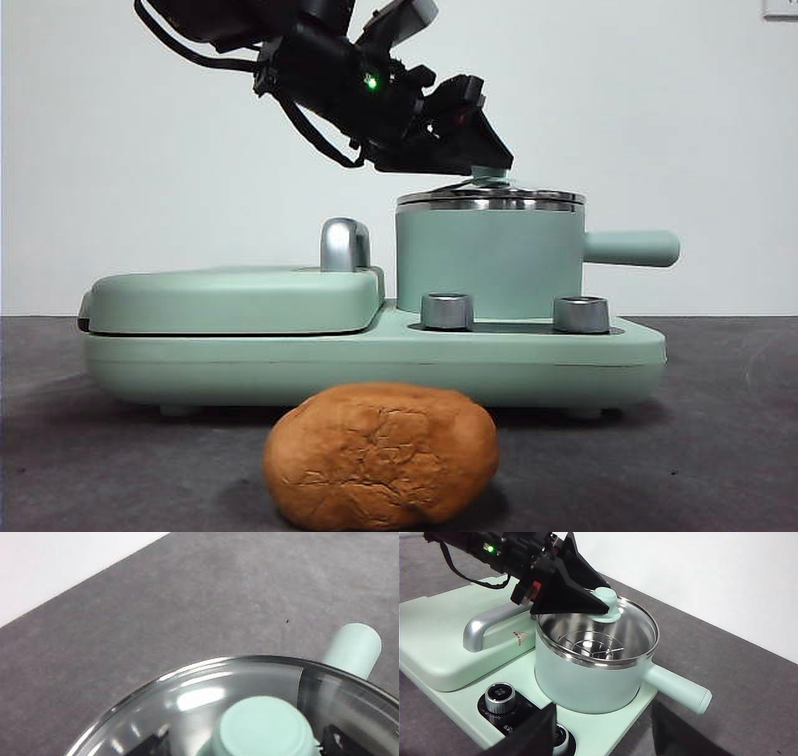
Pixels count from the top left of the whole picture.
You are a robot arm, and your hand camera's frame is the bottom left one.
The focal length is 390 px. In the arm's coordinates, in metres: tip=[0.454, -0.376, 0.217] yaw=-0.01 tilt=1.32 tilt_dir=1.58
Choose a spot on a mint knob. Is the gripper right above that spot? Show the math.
Mint knob: at (262, 744)
Going straight down, the gripper lands at: (250, 739)
Error right in the picture ≈ 0.003 m
Error up in the picture ≈ -0.010 m
Picture right, in the arm's axes = (cos(yaw), sin(yaw)) = (cos(-0.01), sin(-0.01)) = (1.000, -0.010)
Picture up, in the arm's axes = (-sin(yaw), cos(yaw)) = (0.010, 1.000)
Move = error right × picture right + error up × picture up = 0.003 × (1.000, -0.010) + (-0.010) × (0.010, 1.000) = (0.003, -0.010) m
Goal = tip + move = (0.454, -0.376) + (0.003, -0.010) = (0.457, -0.386) m
Distance to move = √(0.003² + (-0.010)²) = 0.010 m
Lined up (within 0.02 m)? 0.010 < 0.02, so yes
